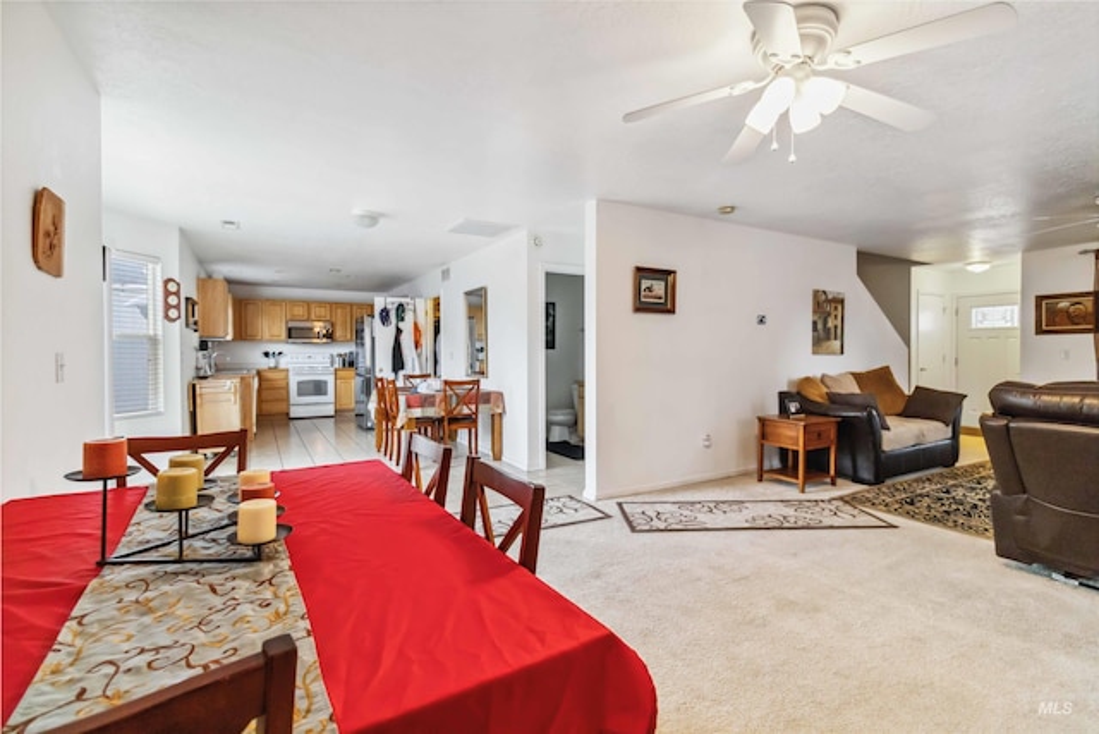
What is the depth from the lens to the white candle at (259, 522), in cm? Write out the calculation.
Edges: (256, 499), (256, 545)
Actual size across the view ≈ 9.2 cm
Apparent size = 545 - 499 = 46 px
Focal length ≈ 510 px
Distance from the camera = focal length × actual size / apparent size = 510 × 9.2 / 46 = 102.0 cm
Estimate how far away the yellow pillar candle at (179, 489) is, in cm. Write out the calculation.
Edges: (155, 488), (199, 488)
Actual size across the view ≈ 9.6 cm
Apparent size = 199 - 155 = 44 px
Distance from the camera = focal length × actual size / apparent size = 510 × 9.6 / 44 = 111.3 cm
